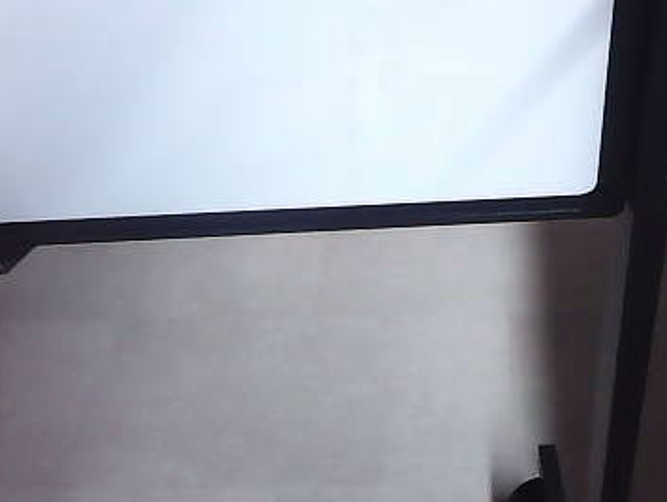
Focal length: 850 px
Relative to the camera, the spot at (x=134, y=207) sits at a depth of 19 in.
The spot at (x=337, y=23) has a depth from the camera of 16 in.
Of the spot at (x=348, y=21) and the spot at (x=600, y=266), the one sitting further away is the spot at (x=600, y=266).
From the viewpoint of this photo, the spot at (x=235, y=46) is 16 in away.
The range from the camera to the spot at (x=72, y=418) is 52 in.
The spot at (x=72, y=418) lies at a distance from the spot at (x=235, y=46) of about 41 in.
